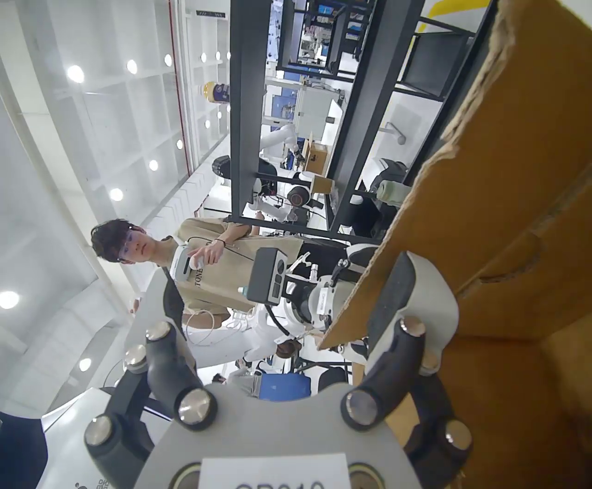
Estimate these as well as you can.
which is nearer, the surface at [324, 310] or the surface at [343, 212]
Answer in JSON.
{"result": "surface at [324, 310]"}
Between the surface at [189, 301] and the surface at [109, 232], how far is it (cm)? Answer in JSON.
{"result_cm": 39.7}
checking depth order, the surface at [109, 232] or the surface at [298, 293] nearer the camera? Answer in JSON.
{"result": "surface at [298, 293]"}
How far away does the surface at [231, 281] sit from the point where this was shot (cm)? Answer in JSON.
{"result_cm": 86.1}
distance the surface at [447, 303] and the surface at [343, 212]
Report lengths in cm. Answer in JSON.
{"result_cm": 61.3}
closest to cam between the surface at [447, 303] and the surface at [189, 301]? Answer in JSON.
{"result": "surface at [447, 303]"}
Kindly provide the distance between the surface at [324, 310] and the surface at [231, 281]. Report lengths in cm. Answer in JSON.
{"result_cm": 64.1}
